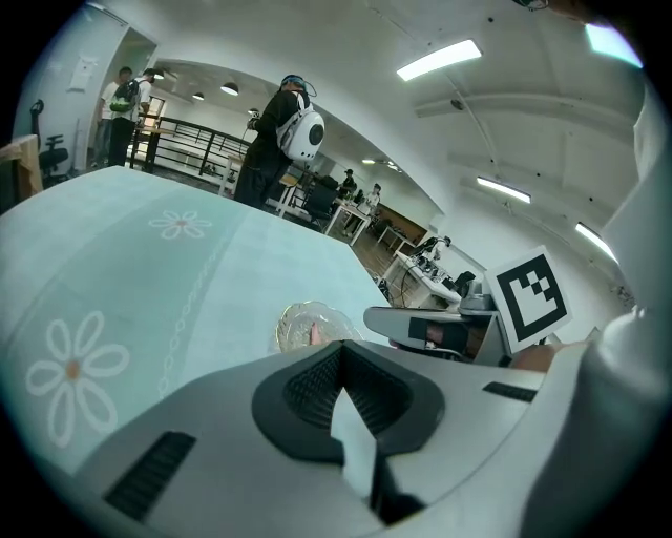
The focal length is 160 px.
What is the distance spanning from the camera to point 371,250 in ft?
13.291

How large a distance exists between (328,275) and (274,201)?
9.486 ft

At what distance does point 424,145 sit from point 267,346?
4.432m

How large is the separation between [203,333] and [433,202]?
4.975 meters

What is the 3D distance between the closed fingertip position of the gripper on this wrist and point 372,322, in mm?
63

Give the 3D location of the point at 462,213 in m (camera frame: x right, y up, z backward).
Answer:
(3.569, 1.520, -3.723)

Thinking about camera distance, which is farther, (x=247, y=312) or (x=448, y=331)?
(x=247, y=312)

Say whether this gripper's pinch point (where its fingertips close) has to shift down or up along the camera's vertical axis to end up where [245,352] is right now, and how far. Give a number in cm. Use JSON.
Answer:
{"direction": "down", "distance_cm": 6.4}

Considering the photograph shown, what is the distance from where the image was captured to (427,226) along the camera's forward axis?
4391mm

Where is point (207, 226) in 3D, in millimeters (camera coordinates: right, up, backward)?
(-337, 105, -336)

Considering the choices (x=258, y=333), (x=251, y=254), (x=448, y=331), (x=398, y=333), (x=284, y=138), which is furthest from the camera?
(x=284, y=138)

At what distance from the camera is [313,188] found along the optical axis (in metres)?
2.596

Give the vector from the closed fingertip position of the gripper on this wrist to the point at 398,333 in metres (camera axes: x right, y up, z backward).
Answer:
(0.052, -0.012, -0.034)

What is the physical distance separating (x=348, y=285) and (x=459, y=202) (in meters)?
5.296

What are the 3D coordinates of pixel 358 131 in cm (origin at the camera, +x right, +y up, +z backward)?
(38.9, 251.7, -241.2)

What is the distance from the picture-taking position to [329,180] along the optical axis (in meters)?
2.710

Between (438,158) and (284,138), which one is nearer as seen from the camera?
(284,138)

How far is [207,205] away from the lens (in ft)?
1.324

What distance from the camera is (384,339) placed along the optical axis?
0.355m

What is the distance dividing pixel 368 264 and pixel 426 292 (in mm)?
1905

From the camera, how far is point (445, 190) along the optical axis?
12.112 ft

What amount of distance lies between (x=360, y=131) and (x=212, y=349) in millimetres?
3520

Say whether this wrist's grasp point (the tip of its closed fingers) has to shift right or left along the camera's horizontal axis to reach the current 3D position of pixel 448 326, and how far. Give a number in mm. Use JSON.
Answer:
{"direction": "right", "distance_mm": 89}

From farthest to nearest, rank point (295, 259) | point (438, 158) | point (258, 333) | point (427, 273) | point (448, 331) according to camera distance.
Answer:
point (438, 158), point (427, 273), point (295, 259), point (258, 333), point (448, 331)

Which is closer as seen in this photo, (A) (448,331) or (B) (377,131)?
(A) (448,331)

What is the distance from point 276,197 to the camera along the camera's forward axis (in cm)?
277.0

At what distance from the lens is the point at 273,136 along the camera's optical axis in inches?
37.87
